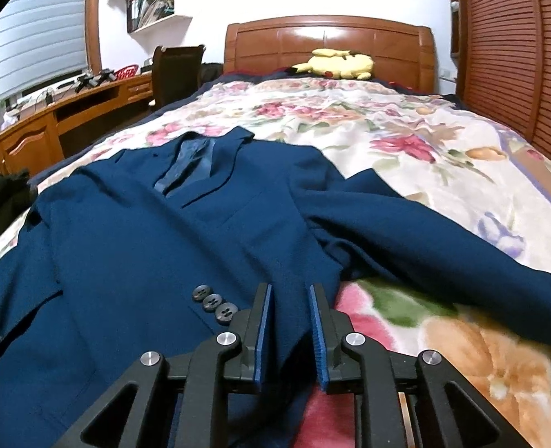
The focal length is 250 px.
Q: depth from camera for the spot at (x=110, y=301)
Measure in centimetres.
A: Approx. 13.1 centimetres.
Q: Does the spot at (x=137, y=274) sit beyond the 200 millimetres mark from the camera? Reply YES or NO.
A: NO.
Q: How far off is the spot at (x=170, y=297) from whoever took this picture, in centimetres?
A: Approx. 13.2 centimetres.
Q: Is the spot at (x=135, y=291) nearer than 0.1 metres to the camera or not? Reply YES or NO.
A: NO.
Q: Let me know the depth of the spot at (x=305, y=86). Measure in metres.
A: Approx. 1.096 metres.
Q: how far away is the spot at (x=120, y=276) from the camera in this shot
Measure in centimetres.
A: Approx. 14.6 centimetres.
